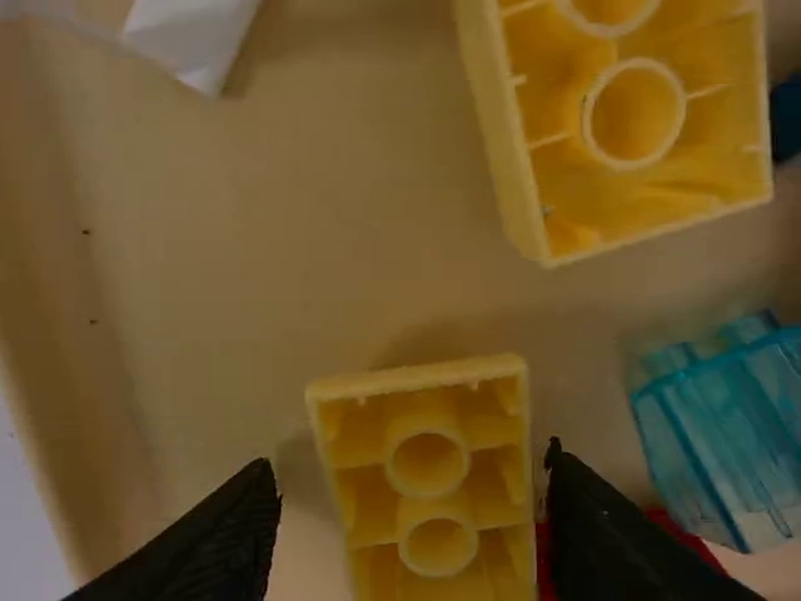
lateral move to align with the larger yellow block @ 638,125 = 29 millimeters to the right
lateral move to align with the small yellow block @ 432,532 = 3 millimeters to the right
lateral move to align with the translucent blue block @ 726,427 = 57 millimeters to the right
